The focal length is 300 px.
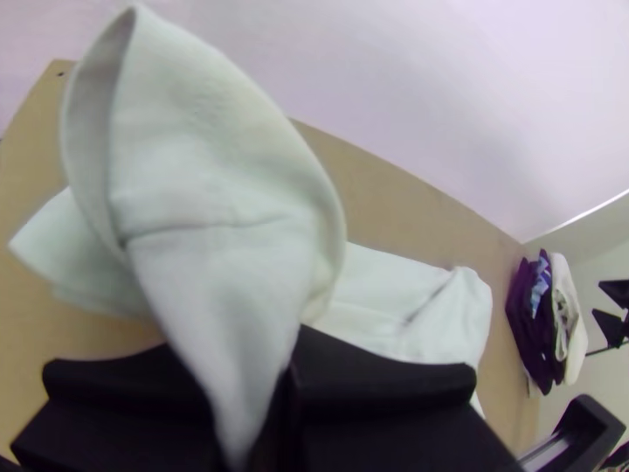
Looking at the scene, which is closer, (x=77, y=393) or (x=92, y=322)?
(x=77, y=393)

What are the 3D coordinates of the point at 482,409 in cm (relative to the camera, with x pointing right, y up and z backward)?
(31.7, -29.7, -41.1)

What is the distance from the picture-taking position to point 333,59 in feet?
1.320

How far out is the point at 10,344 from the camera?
12.0cm

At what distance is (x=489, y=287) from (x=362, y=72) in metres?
0.460

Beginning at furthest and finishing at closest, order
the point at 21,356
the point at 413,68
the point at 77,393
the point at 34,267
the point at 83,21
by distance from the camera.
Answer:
the point at 413,68, the point at 83,21, the point at 34,267, the point at 21,356, the point at 77,393

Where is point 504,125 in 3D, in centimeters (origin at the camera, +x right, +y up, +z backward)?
(41.4, 22.8, -51.6)

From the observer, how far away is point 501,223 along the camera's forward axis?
91.5cm

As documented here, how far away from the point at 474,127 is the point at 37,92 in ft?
2.310

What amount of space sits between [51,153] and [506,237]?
0.905 m

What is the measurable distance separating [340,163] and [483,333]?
14.52 inches

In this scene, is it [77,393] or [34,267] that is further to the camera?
[34,267]

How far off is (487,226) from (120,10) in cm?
80.3

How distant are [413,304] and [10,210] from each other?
1.417 ft

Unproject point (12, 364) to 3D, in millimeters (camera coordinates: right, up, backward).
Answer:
(-207, -93, -116)

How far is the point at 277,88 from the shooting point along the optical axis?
17.58 inches

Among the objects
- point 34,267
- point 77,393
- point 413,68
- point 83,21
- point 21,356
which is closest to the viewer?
point 77,393

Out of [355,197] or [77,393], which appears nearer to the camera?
[77,393]

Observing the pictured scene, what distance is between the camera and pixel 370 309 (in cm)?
31.4

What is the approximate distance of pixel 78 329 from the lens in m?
0.158

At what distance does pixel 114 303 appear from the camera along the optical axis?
0.179 metres

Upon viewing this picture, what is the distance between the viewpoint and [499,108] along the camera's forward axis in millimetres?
476

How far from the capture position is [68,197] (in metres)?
0.180
